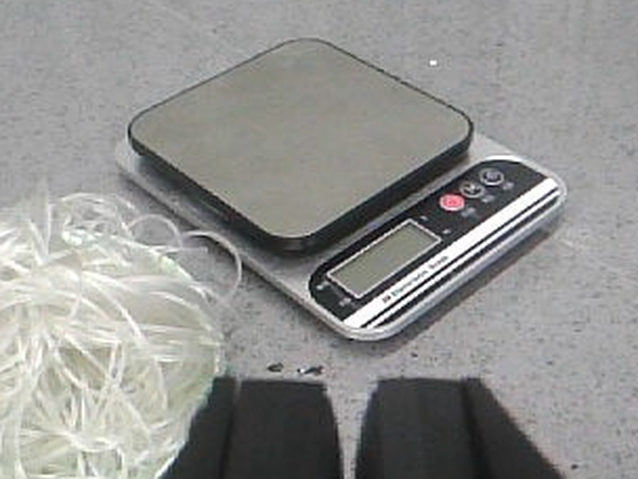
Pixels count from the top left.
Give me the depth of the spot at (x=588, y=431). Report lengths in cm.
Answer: Roughly 41.2cm from the viewpoint.
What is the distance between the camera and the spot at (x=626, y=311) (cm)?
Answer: The camera is 46.1cm from the spot at (x=626, y=311).
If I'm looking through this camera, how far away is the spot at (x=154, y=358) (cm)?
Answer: Approximately 38.8cm.
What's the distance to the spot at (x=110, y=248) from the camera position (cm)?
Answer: Around 40.9cm.
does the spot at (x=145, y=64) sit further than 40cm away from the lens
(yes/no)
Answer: Yes.
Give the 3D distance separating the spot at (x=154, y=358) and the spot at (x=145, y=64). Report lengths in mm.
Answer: The distance is about 315mm.
